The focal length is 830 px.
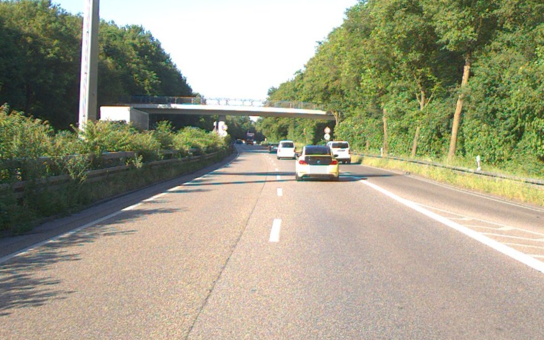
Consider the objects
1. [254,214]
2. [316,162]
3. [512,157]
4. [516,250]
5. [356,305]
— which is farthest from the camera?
[512,157]

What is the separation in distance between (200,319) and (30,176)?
993cm

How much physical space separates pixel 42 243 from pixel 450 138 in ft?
131

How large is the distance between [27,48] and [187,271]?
75.1 metres

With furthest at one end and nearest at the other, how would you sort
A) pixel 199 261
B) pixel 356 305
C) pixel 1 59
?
1. pixel 1 59
2. pixel 199 261
3. pixel 356 305

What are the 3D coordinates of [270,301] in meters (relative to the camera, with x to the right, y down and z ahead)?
(-0.01, 1.23, 8.21)

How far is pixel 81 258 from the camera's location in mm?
11189

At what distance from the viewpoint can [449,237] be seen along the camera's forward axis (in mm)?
13926

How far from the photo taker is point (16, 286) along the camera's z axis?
9.14 metres

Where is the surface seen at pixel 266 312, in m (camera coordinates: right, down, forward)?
(-0.05, 1.24, 7.61)

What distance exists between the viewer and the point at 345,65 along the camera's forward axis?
3005 inches

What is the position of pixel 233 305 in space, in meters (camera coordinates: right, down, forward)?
(-0.36, 1.23, 7.97)

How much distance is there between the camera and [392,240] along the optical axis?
13.4 metres

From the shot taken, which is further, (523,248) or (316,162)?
(316,162)

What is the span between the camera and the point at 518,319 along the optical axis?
23.8ft

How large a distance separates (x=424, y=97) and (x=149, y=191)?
37.7m

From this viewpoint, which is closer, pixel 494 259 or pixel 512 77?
pixel 494 259

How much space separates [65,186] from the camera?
61.5 feet

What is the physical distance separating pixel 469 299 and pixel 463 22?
1312 inches

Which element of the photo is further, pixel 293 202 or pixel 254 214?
pixel 293 202

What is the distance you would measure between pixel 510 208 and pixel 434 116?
31813 millimetres

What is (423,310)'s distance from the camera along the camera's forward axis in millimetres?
7625

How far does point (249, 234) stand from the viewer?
564 inches
